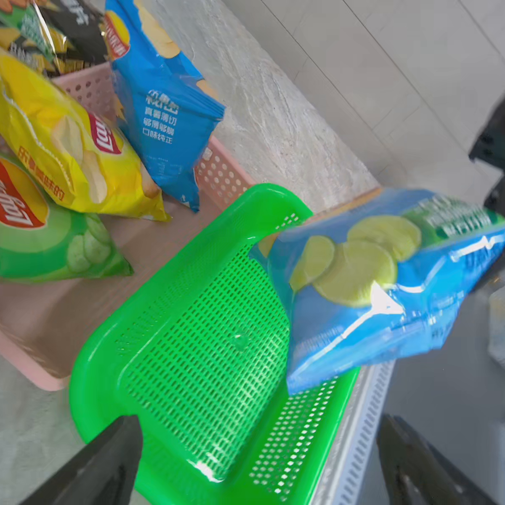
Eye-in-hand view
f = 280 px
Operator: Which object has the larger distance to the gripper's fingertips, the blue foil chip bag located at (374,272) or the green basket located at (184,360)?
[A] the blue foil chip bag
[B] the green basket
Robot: [B] the green basket
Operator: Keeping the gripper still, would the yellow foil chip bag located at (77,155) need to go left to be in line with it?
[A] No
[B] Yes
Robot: [A] No
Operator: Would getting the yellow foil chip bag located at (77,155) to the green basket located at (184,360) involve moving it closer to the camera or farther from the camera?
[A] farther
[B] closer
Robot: [A] farther
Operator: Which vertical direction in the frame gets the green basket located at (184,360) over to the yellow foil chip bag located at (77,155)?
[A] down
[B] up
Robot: [B] up
